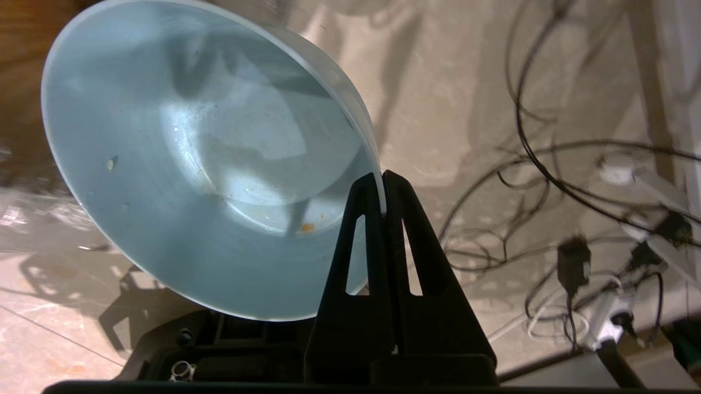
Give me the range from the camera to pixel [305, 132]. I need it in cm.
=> 15.2
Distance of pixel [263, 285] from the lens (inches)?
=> 6.2
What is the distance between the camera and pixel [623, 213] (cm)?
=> 63.9
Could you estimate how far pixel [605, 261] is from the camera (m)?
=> 0.722
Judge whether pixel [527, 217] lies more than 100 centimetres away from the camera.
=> No
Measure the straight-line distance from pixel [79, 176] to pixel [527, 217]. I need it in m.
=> 0.653
